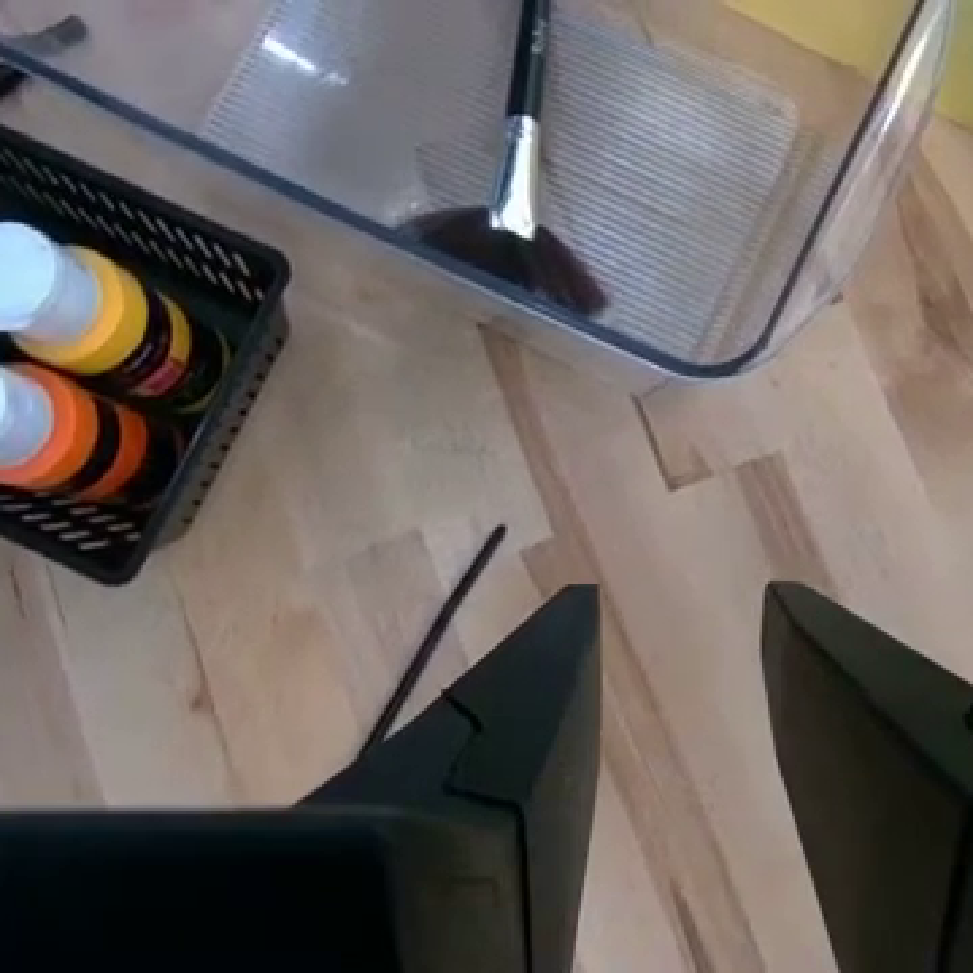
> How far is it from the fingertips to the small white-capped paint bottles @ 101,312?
21.1 cm.
